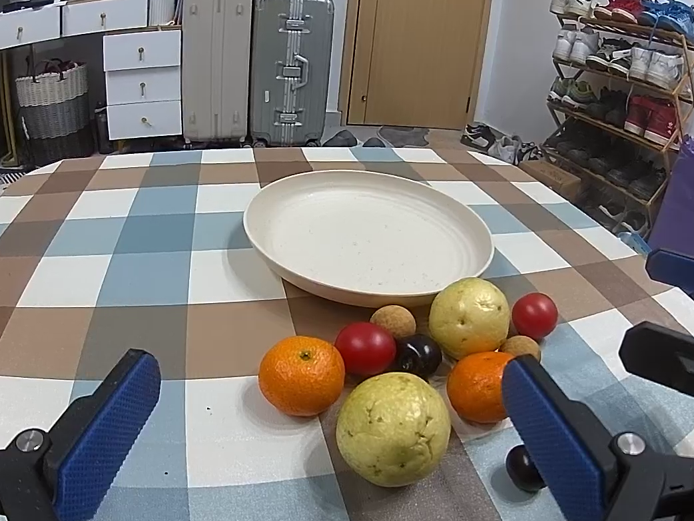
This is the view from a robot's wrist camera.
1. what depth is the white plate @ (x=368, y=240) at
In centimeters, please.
33.8 cm
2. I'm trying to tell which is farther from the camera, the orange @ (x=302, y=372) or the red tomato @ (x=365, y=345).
the red tomato
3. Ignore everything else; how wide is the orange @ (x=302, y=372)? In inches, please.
1.6 in
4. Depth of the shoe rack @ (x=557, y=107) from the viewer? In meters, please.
1.584 m
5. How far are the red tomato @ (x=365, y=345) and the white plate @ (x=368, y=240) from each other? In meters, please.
0.143 m
